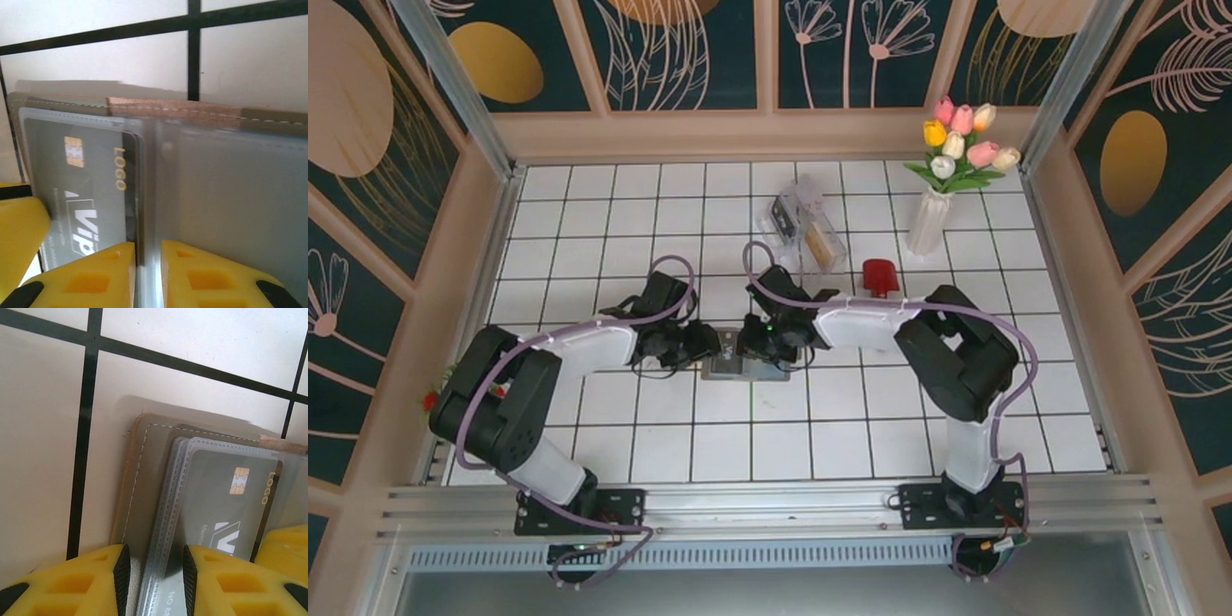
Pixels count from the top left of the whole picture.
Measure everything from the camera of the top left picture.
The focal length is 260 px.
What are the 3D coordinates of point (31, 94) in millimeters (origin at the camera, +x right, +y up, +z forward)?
(-55, 27, 115)

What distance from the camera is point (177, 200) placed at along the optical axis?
0.082 metres

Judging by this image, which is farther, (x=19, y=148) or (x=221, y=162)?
(x=19, y=148)

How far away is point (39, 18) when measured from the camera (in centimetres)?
10.0

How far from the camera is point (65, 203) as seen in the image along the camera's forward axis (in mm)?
106

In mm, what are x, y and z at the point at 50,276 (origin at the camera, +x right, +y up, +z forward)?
(-27, -31, 65)

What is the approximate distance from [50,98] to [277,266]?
0.101 meters

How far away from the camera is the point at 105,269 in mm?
69

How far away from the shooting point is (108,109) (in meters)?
0.087

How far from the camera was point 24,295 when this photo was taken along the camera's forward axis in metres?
0.057

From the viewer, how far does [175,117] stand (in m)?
0.078

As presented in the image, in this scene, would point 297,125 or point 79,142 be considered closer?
point 297,125

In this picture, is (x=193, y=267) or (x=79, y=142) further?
(x=79, y=142)

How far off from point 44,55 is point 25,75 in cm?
1.7

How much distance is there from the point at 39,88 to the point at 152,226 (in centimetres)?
7.6

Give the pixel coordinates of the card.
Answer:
(86, 185)

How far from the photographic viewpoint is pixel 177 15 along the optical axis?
7.3 centimetres

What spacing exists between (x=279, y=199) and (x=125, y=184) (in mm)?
45
